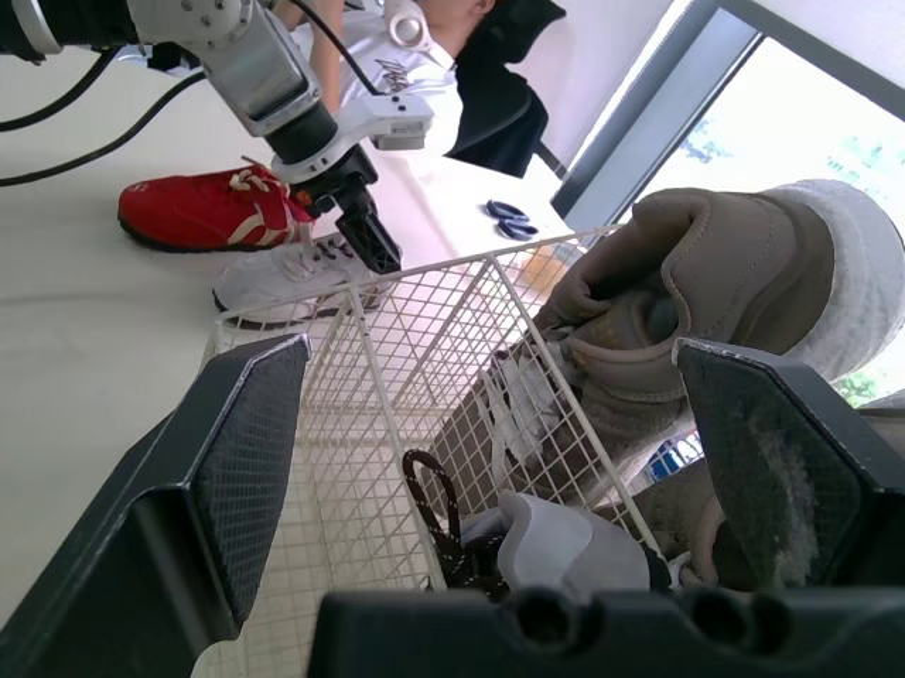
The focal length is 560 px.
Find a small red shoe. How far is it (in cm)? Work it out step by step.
Pixel: (241, 211)
Edge pixels: (210, 174), (220, 250)
Size in the image = √((220 − 210)² + (250 − 174)²) = 77 px
Real size ≈ 6.3 cm
Distance from the camera = focal length × real size / size in the image = 560 × 6.3 / 77 = 45.8 cm
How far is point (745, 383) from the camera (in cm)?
8.1
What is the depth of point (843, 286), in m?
0.183
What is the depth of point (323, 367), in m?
0.341
